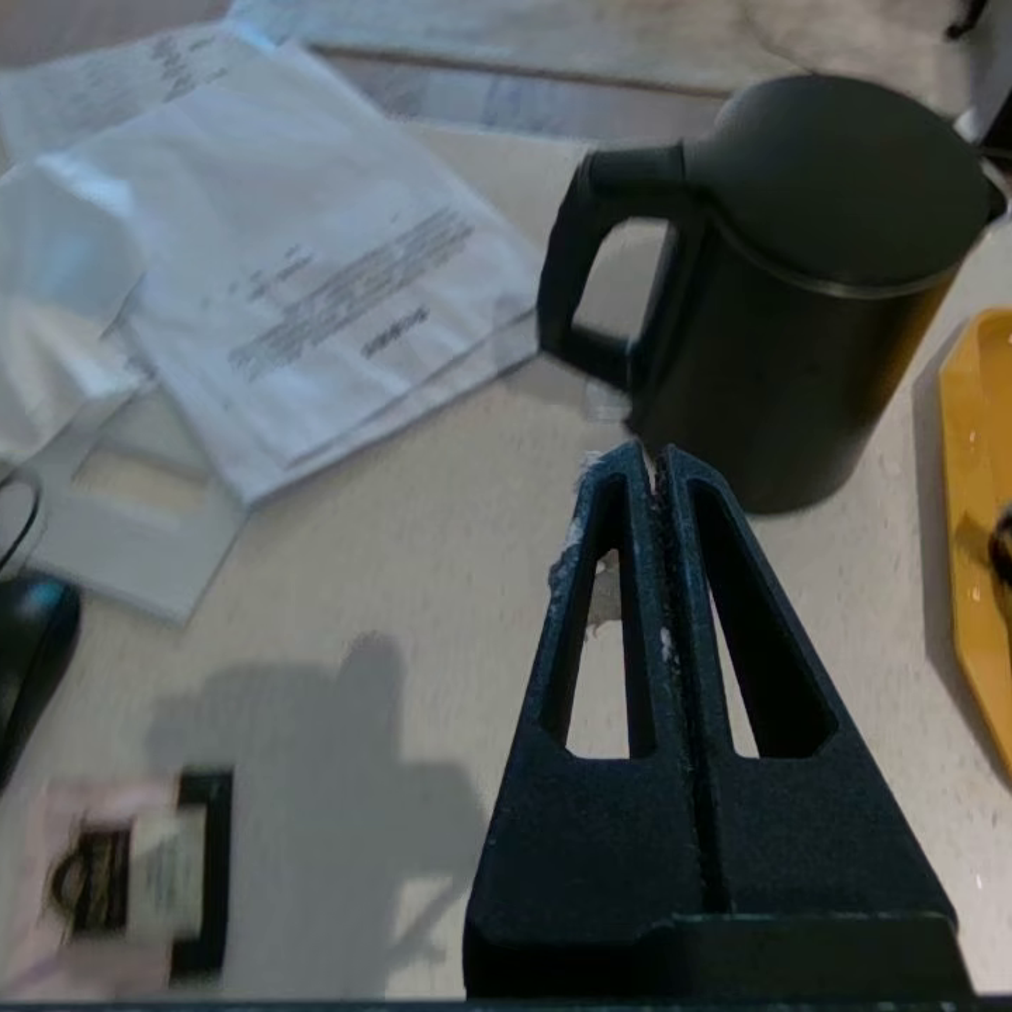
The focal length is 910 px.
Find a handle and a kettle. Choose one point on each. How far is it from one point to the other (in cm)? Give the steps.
Handle: pixel (630, 184), depth: about 37.1 cm
Kettle: pixel (829, 201), depth: about 36.1 cm
Gap across the image: about 8.0 cm
Depth gap = 37.1 - 36.1 = 1.0 cm
Straight-line distance = sqrt(gap across the image^2 + depth gap^2) = sqrt(8.0^2 + 1.0^2) = 8.1 cm
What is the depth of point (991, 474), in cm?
52.2
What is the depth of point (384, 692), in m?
0.459
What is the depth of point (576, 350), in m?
0.461
